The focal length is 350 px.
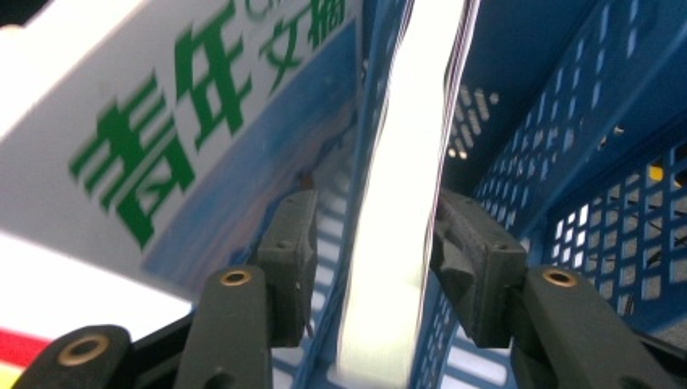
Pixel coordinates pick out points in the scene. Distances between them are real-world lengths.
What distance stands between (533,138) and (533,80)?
4.8 centimetres

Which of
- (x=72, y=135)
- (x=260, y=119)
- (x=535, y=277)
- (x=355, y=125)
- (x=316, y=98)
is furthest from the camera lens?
(x=355, y=125)

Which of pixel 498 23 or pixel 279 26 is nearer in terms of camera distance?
pixel 279 26

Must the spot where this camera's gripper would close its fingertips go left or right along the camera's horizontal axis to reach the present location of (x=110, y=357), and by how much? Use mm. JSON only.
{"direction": "left", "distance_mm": 45}

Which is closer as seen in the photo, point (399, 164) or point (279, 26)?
point (399, 164)

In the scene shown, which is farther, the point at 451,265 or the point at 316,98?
the point at 316,98

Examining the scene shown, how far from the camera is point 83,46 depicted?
9.2cm

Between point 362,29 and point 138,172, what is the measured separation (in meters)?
0.160

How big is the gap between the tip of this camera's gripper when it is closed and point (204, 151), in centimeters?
8.2

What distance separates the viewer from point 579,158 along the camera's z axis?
0.419 ft

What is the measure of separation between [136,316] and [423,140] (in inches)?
13.17

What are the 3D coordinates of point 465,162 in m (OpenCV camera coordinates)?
(0.111, -0.030, 0.316)

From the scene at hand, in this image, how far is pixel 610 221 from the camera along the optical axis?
0.242 m

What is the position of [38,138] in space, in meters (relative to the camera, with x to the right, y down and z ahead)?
(-0.078, -0.015, 0.089)

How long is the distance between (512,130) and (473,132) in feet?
0.120

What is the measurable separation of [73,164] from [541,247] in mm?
353

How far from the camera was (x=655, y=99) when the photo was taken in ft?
0.663

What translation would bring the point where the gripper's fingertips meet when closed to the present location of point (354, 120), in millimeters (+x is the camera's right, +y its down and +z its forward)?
(1, -69, 174)

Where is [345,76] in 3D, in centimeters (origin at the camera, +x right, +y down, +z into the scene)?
(0.3, -7.9, 23.4)

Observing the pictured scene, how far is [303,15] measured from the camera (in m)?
0.164

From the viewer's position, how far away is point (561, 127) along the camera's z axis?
0.156 metres

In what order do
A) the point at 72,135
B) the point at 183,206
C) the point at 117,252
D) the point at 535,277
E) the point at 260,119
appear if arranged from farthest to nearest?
the point at 260,119 > the point at 183,206 > the point at 117,252 > the point at 72,135 > the point at 535,277

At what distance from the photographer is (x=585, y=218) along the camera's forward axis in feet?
0.898

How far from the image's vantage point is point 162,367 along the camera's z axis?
6.2cm

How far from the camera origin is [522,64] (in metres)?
0.209

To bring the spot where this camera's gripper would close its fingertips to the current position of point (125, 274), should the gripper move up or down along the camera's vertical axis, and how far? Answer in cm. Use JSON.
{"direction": "down", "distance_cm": 2.3}

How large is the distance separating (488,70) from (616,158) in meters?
0.119
